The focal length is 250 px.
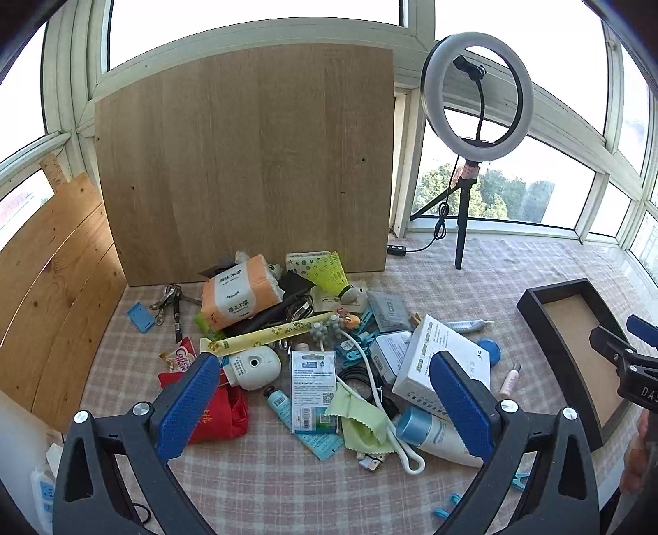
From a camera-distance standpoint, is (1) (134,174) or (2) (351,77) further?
(1) (134,174)

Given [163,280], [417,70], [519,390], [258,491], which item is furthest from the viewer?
[163,280]

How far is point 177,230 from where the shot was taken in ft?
1.273

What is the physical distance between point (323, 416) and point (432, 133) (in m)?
0.564

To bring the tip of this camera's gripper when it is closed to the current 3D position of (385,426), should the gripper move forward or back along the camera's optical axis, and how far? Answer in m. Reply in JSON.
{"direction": "forward", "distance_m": 0.106}

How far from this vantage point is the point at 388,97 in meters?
0.313

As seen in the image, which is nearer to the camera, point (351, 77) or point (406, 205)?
point (351, 77)

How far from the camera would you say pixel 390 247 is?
50.8 centimetres

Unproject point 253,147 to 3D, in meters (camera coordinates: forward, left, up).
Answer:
(0.337, 0.110, 0.199)

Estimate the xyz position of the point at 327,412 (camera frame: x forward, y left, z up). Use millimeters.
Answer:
(257, -2, -150)

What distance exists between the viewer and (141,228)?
37.4cm

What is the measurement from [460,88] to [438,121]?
130 millimetres

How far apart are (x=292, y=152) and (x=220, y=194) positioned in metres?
0.133

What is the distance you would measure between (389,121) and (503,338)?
16.01 inches

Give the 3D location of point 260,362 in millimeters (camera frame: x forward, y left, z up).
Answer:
(280, 76, -98)

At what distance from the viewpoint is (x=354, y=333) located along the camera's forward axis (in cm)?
36.0

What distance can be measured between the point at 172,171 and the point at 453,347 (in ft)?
1.631

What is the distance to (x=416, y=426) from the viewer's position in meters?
0.224

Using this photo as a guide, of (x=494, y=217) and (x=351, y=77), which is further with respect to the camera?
(x=494, y=217)

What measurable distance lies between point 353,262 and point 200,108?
0.377m

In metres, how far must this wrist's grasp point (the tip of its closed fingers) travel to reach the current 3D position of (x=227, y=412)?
0.191

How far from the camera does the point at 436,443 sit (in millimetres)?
211

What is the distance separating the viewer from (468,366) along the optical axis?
26.6cm

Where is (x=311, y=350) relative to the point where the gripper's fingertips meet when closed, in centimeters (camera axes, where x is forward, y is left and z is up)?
(21.3, 1.9, -6.4)

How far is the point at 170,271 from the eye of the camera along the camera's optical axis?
0.427 meters

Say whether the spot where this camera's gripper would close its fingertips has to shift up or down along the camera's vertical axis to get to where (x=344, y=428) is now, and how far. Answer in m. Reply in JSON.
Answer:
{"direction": "down", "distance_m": 0.137}

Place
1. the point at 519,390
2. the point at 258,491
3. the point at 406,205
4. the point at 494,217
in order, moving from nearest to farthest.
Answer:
the point at 258,491 → the point at 519,390 → the point at 406,205 → the point at 494,217
